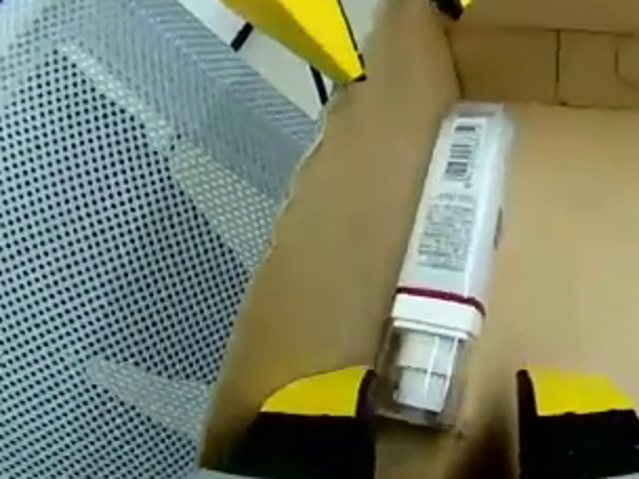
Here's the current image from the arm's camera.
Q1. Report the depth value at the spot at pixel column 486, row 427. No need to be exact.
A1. 132 mm

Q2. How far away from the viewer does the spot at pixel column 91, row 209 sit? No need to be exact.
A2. 176 mm

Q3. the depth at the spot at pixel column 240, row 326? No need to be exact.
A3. 90 mm

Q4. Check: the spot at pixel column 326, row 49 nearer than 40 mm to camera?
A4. nope

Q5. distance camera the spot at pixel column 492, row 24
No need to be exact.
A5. 146 mm

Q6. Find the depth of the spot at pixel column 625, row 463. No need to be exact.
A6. 56 mm

